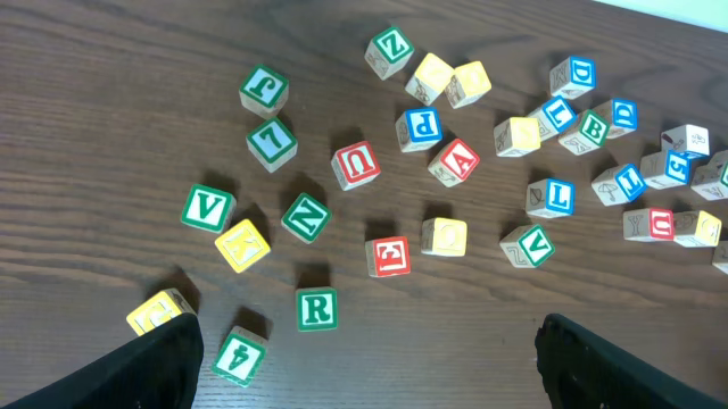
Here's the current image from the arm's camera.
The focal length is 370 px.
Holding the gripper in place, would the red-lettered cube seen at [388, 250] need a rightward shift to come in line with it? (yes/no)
No.
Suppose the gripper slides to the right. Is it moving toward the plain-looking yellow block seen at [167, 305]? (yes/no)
No.
